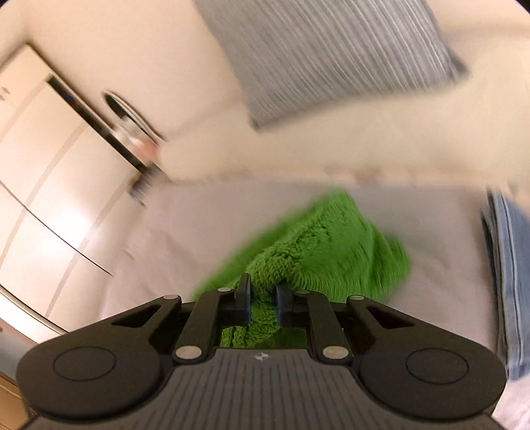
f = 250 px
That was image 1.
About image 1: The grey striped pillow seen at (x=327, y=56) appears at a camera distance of 11.1 in.
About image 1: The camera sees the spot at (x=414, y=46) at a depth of 8.1 in.
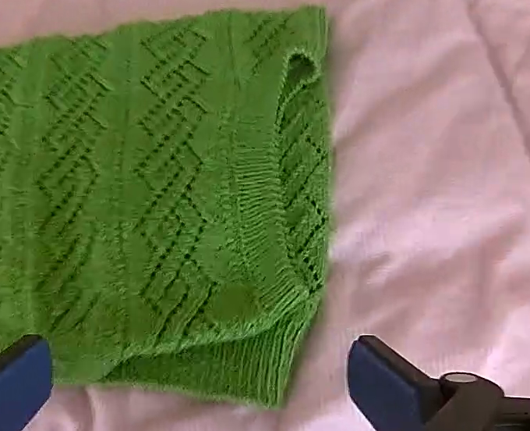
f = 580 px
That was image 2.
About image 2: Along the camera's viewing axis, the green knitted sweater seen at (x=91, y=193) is 13.6 in out.
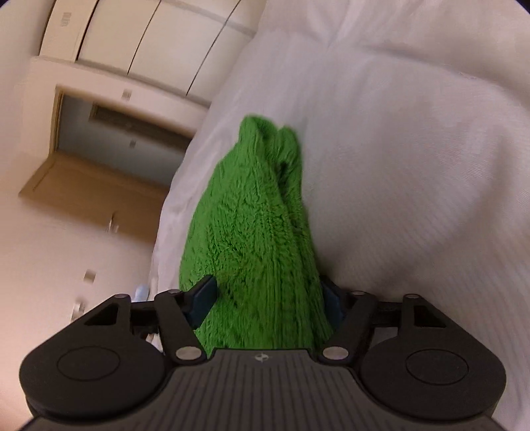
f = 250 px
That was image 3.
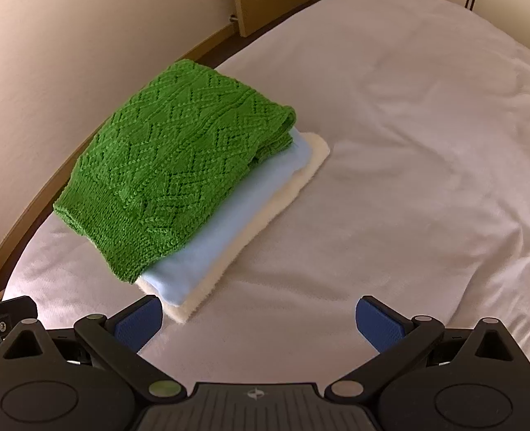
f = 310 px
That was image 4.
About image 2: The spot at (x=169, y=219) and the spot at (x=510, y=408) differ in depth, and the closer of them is the spot at (x=510, y=408).
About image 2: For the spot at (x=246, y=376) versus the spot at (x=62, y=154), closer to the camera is the spot at (x=246, y=376).
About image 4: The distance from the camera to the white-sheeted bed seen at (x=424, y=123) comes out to 17.1 in.
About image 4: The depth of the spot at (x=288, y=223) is 16.3 in.
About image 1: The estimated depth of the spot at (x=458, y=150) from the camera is 9.3 in.
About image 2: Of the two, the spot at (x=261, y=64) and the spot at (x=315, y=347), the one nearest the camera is the spot at (x=315, y=347).
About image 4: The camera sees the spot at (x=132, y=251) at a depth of 11.1 in.
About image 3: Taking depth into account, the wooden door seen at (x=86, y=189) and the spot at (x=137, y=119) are 54.2 in apart.
